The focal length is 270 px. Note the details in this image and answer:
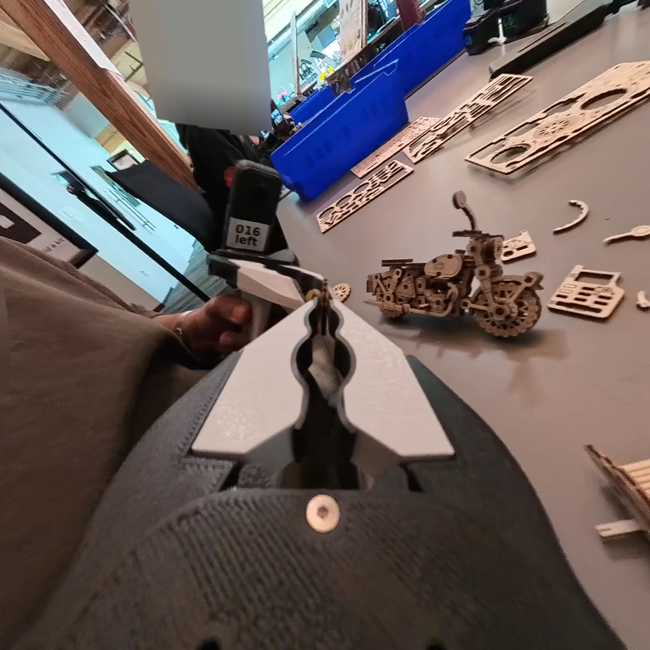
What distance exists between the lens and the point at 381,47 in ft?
9.435

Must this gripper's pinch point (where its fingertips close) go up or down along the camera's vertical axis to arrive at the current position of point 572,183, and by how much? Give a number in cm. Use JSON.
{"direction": "up", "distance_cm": 10.3}

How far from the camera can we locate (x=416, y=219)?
32.4cm

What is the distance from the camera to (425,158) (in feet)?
1.375

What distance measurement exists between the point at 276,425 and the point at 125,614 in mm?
38

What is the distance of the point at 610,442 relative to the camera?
120mm

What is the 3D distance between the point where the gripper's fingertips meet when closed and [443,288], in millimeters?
96

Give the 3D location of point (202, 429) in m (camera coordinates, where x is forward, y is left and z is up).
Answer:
(0.069, 0.031, -0.026)

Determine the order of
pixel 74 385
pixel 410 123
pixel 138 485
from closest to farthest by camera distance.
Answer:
pixel 138 485 < pixel 74 385 < pixel 410 123

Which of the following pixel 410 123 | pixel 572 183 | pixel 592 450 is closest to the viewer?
pixel 592 450

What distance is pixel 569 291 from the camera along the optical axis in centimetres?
16.9

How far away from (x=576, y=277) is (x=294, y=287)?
17.9cm

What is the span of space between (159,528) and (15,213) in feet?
2.723

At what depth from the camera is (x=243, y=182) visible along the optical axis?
24.7cm

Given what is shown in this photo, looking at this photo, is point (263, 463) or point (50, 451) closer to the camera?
point (263, 463)

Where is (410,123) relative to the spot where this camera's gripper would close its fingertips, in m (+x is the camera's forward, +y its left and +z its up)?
(0.418, -0.179, 0.408)

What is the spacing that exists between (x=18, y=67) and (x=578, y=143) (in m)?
6.857

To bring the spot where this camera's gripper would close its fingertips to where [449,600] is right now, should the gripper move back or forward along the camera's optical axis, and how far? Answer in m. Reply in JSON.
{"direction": "back", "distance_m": 0.112}

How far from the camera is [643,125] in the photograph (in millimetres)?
223

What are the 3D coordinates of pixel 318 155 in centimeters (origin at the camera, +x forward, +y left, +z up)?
(56.0, 1.3, 34.8)

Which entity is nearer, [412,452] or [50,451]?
[412,452]

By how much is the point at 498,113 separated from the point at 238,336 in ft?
1.515

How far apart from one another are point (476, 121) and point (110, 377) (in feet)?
1.782

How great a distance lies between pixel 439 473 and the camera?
0.197 ft

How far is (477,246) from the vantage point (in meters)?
0.168

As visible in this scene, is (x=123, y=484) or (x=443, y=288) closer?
(x=123, y=484)

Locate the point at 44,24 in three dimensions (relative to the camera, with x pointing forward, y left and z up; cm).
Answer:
(123.9, 127.3, 136.5)
